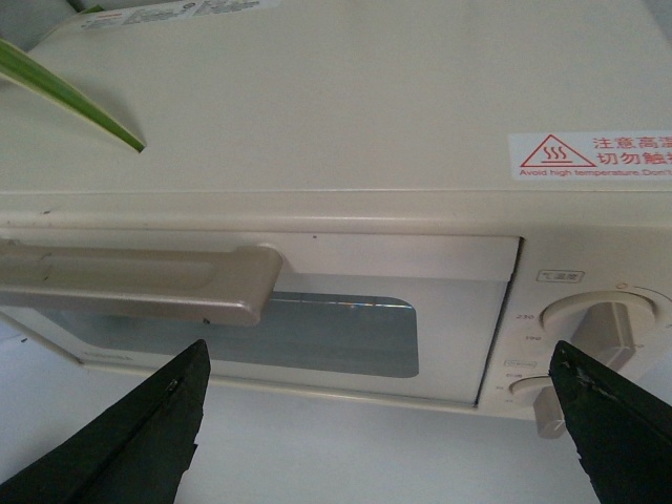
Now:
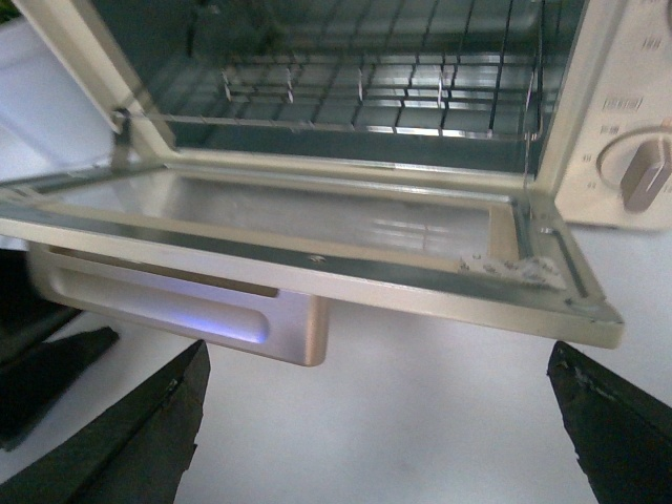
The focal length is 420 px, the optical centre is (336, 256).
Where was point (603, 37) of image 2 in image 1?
[490, 330]
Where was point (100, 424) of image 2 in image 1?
on the gripper
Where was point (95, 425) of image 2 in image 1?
on the gripper
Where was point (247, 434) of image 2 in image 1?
out of view
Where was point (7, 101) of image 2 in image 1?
out of view
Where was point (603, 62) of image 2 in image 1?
[495, 341]
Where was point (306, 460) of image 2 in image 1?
out of view
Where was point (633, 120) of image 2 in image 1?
[533, 373]
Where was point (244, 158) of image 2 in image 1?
hidden
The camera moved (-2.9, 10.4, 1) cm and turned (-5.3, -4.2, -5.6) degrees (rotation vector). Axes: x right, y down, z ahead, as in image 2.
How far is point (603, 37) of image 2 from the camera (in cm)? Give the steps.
Match in image 1: (490, 330)
Lens distortion: small
Without the rotation = (490, 330) rotated by (5.3, 4.2, 5.6) degrees = (517, 308)
Shift in y = 308 - 37 = 271 px
Pixels from centre = 308 - 256 = 52 px
Depth = (focal length × move down - pixels from centre × move ahead) / shift = (420 × 10.4 - 52 × 1) / 271 = (4368 - 52) / 271 = 4316 / 271 = 15.9 cm
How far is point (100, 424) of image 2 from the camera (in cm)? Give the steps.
Match in image 1: it moves with the camera, so can't triangulate
Depth ≈ 7.0 cm
